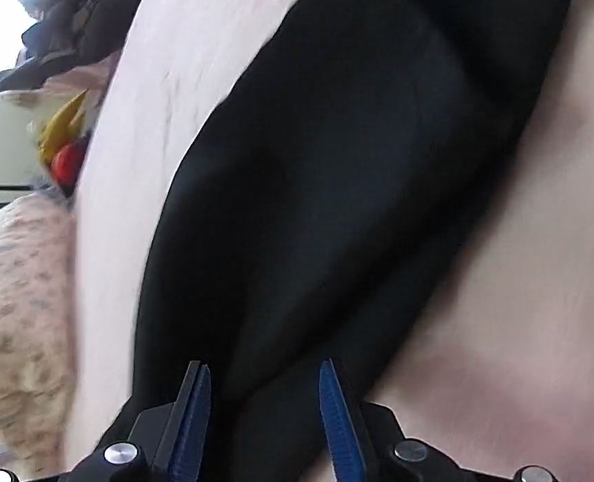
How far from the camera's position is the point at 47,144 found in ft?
5.489

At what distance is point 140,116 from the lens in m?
0.561

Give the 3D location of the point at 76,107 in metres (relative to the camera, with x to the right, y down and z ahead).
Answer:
(-1.083, -0.688, 1.845)

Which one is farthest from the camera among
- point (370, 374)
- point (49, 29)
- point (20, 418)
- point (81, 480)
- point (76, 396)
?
point (49, 29)

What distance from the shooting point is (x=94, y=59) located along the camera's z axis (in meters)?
1.368

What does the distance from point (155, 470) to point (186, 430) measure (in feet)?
0.045

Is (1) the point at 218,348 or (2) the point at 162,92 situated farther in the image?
(2) the point at 162,92

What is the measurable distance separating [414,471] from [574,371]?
0.049 metres

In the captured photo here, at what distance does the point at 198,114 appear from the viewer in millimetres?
338

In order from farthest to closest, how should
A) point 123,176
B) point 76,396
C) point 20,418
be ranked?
point 20,418 > point 76,396 > point 123,176

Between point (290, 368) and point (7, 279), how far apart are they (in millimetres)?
912

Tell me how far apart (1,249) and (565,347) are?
44.65 inches

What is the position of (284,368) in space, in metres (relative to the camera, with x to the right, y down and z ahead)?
(-0.005, 0.049, 0.159)

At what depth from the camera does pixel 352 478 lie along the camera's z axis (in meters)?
0.070

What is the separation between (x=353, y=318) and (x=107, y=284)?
53.1 cm

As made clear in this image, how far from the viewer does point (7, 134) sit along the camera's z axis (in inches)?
77.86

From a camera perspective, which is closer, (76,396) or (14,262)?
(76,396)

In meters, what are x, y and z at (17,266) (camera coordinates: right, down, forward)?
(-0.657, 0.053, 0.847)

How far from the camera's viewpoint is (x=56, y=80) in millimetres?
1939

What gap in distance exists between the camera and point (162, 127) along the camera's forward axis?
17.46 inches

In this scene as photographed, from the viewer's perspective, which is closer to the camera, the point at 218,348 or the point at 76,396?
the point at 218,348

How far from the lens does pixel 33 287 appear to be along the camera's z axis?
0.818 meters

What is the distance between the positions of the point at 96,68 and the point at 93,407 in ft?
6.638
